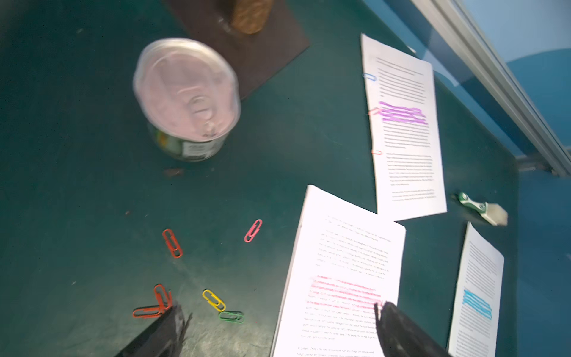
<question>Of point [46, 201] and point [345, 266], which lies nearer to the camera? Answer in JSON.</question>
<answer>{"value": "point [46, 201]"}</answer>
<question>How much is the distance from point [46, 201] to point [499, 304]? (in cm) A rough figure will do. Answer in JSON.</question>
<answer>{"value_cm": 84}</answer>
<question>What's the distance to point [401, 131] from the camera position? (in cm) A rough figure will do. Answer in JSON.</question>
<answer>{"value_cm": 37}</answer>
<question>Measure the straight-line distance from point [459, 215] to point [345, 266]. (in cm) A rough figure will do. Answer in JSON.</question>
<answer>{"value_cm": 34}</answer>
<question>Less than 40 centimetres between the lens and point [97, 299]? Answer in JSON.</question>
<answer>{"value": true}</answer>
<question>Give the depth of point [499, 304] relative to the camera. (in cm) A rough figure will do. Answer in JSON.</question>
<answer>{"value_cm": 49}</answer>
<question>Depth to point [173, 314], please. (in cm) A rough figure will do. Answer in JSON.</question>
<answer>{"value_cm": 8}</answer>
